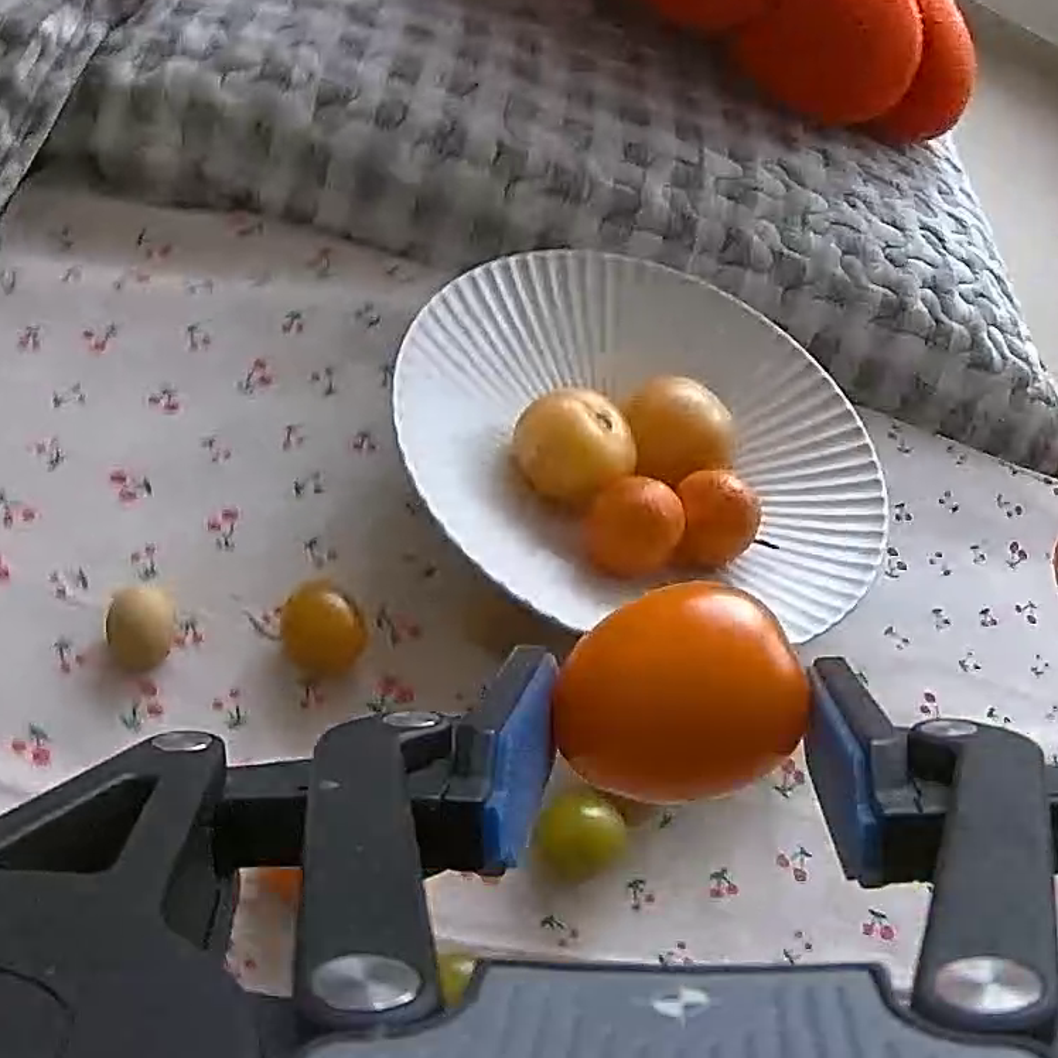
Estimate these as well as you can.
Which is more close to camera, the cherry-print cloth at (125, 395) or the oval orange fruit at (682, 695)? oval orange fruit
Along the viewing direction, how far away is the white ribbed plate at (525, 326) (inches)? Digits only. 17.8
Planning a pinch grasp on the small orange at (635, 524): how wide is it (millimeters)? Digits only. 37
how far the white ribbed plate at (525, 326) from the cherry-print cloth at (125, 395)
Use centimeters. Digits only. 17.3
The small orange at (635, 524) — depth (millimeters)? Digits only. 381
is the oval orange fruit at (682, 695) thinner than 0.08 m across Yes.
